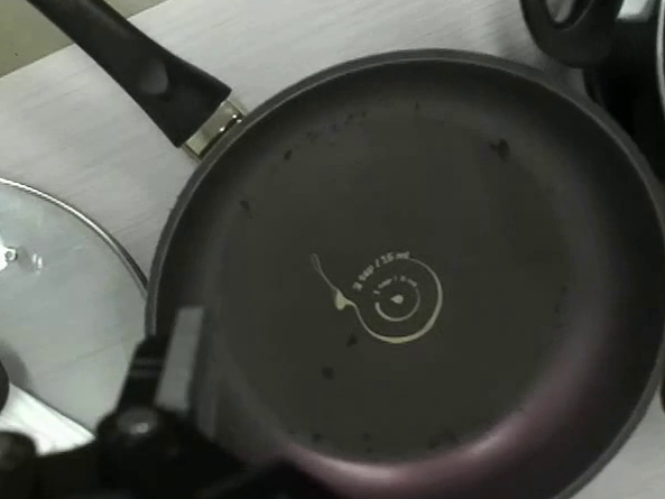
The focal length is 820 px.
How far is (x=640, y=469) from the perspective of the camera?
584 mm

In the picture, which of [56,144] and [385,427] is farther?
[385,427]

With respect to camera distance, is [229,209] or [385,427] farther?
[385,427]

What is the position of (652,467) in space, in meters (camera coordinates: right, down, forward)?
(0.220, 0.151, 0.584)

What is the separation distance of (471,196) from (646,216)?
0.100 m

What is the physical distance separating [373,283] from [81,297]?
0.183 metres

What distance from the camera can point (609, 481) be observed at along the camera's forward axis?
58.4 centimetres

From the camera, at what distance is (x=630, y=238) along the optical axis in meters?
0.502

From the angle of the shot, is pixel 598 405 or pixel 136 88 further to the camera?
pixel 598 405

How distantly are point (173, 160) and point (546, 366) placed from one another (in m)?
0.277

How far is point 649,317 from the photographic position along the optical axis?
51.1 centimetres

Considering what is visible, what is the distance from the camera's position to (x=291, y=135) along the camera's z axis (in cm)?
48.6

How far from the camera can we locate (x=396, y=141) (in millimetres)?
499

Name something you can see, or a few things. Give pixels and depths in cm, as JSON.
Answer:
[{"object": "frying pan", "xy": [395, 224], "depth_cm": 51.3}]

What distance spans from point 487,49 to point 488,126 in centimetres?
4.7

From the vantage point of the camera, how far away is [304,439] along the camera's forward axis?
0.541 metres

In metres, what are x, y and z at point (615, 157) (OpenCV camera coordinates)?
(0.157, -0.051, 0.470)

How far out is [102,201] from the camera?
49.2cm
